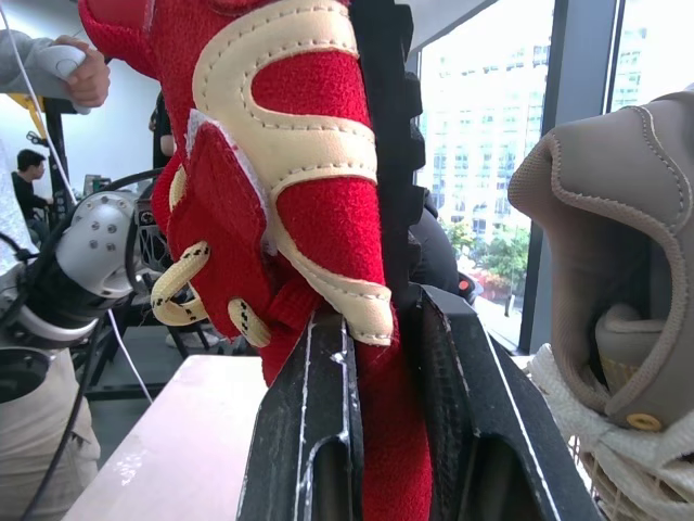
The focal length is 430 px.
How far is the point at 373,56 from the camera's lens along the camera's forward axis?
0.250 feet

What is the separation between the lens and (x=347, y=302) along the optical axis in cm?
7.4

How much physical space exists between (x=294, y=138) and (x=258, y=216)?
0.58 inches

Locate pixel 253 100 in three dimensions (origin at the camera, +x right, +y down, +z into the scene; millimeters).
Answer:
(-16, -28, 72)

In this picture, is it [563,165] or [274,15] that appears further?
[563,165]

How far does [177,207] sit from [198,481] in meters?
0.355

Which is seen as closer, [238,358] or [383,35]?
[383,35]

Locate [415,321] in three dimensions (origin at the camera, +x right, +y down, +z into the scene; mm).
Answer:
(14, 12, 86)

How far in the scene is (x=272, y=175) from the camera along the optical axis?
7.3cm

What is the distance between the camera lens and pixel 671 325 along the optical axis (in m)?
0.117

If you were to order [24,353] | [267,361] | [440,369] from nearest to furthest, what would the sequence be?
1. [440,369]
2. [267,361]
3. [24,353]

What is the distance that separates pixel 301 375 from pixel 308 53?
52 mm

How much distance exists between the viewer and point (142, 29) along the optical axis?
0.281ft

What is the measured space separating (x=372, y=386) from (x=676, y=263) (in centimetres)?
9.5

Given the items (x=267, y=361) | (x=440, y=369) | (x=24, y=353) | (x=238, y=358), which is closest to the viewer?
(x=440, y=369)

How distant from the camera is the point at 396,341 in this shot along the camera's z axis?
81 mm

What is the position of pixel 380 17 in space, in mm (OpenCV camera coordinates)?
(6, -44, 75)

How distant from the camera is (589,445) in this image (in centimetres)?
13.5

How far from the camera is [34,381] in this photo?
1.099ft

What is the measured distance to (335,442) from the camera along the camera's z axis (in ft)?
0.187

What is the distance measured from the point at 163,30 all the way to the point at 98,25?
23 mm

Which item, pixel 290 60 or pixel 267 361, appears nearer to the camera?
pixel 290 60
